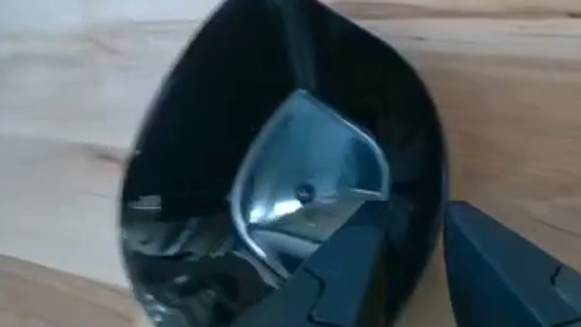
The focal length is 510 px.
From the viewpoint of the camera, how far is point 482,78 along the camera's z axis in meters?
0.122

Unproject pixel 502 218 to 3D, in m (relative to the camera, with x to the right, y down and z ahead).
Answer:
(0.051, 0.013, 0.117)

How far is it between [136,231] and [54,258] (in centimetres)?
7.9

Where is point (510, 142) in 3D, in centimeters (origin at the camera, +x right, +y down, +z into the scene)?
(5.4, -0.5, 11.8)

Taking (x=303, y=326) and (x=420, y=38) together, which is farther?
(x=420, y=38)

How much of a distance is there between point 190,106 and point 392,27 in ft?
0.188

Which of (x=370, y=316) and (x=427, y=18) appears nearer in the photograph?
(x=370, y=316)

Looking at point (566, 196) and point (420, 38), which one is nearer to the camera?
point (566, 196)

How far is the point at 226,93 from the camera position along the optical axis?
0.129 metres

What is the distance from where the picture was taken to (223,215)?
13.4cm

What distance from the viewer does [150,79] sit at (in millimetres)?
181

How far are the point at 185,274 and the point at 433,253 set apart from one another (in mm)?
61

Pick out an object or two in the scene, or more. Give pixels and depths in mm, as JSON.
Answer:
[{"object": "glossy black leaf-shaped mini plate", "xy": [213, 108], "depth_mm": 130}]

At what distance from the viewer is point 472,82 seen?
0.405 ft

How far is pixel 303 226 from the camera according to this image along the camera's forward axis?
12.6 centimetres

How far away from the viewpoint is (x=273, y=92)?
0.128 metres

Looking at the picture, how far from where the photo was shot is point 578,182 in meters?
0.109

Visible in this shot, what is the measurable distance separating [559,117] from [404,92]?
3.7 centimetres
